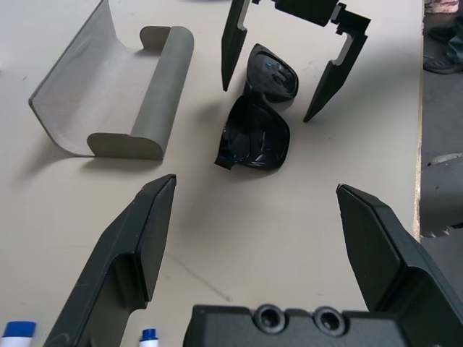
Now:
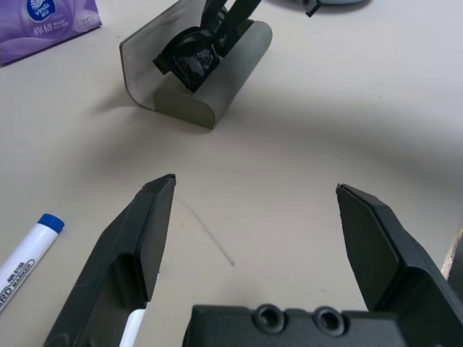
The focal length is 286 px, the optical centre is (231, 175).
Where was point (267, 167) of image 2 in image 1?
[230, 185]
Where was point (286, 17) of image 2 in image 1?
[201, 12]
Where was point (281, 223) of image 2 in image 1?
[260, 241]
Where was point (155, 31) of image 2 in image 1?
[66, 71]
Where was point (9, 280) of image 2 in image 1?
out of view
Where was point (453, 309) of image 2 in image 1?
on the gripper
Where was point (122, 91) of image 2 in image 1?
[49, 146]
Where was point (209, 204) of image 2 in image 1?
[184, 245]
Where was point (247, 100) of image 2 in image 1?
[188, 117]
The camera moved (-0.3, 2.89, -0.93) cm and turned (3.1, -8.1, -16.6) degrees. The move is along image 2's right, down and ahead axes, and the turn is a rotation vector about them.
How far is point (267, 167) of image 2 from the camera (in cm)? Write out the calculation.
In image 1: (230, 185)
Lens distortion: small
Corrected for the turn = (230, 185) rotated by (-3.1, 8.1, 16.6) degrees = (265, 206)
Disparity in y = 206 - 167 = 39 px
Pixels from centre = 206 - 175 = 31 px
Depth = (focal length * move down - pixels from centre * move ahead) / disparity = (286 * 2.89 - 31 * (-0.93)) / 39 = (826.54 - (-28.83)) / 39 = 855.37 / 39 = 21.9 cm
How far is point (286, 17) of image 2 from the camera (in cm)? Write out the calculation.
In image 1: (201, 12)
Lens distortion: small
Corrected for the turn = (201, 12) rotated by (-3.1, 8.1, 16.6) degrees = (286, 35)
Disparity in y = 35 - 17 = 18 px
Pixels from centre = 35 - 175 = -140 px
Depth = (focal length * move down - pixels from centre * move ahead) / disparity = (286 * 2.89 - (-140) * (-0.93)) / 18 = (826.54 - 130.2) / 18 = 696.34 / 18 = 38.7 cm
